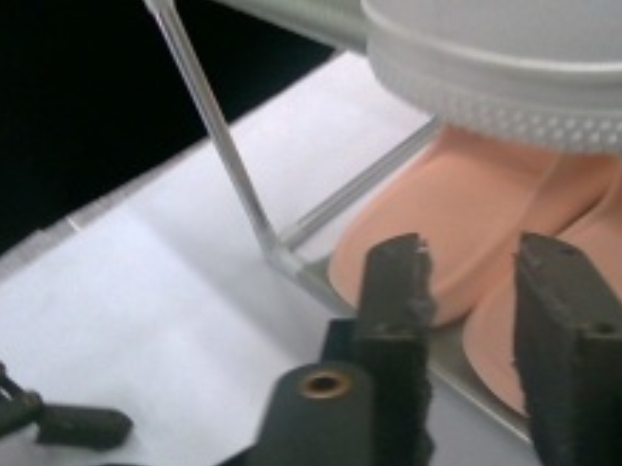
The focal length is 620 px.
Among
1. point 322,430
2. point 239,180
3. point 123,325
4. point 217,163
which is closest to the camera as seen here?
point 322,430

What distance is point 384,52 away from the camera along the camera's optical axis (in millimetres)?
130

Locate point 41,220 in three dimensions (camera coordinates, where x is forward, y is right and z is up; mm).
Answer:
(1331, -525, 24)

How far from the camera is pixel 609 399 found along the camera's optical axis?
0.071m

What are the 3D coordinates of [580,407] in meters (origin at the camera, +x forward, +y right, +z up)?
(0.072, 0.034, -0.022)

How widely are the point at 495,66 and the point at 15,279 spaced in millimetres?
416

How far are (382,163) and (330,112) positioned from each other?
0.084 m

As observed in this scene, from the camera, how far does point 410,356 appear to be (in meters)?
0.076

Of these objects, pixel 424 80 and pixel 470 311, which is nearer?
pixel 424 80

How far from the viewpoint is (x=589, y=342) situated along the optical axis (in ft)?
0.231

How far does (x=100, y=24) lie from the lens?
1.149m

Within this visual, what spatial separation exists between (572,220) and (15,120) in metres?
1.089

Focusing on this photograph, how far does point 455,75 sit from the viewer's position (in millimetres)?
116

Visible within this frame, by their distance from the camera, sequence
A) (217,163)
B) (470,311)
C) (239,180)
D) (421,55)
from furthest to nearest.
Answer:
1. (217,163)
2. (239,180)
3. (470,311)
4. (421,55)

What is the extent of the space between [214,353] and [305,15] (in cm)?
21.4

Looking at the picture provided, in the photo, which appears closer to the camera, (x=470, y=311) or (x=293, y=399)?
(x=293, y=399)

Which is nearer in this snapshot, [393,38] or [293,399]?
[293,399]

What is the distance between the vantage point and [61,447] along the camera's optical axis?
1.124ft

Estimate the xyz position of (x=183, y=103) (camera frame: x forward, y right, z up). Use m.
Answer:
(1.324, -0.252, 0.262)

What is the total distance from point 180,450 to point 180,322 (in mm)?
83

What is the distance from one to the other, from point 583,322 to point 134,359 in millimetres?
331

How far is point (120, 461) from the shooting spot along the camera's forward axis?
1.074ft

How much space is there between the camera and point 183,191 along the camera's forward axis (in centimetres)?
46.7
